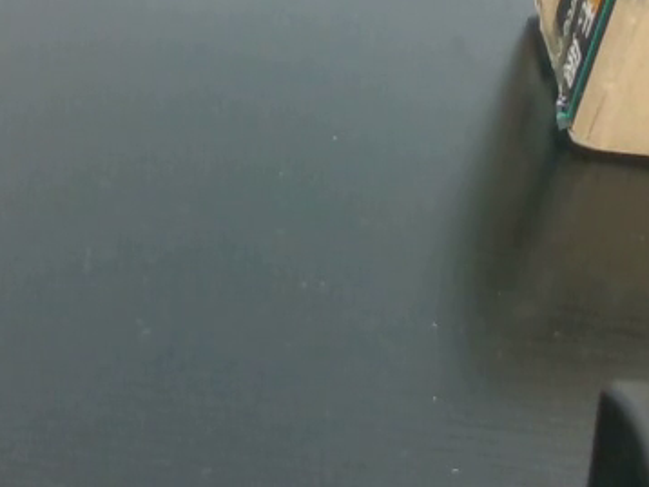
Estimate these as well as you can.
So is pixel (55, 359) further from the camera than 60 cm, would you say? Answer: nope
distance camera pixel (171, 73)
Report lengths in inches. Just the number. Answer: 15.2
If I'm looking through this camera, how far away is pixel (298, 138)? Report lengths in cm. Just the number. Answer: 37.0
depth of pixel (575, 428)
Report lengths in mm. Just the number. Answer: 292
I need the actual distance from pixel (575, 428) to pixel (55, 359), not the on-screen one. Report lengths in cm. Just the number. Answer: 13.6
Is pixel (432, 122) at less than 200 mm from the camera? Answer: nope
